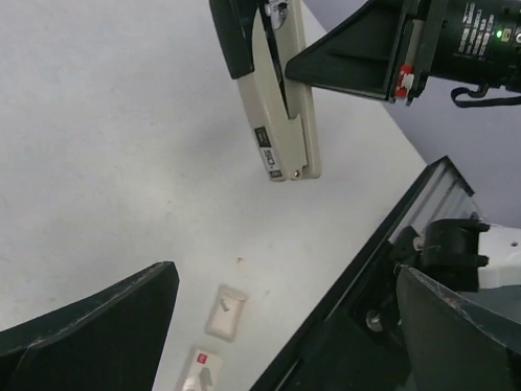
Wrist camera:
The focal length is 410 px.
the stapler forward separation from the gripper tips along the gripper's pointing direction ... 0.21m
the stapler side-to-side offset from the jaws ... Left by 0.03m
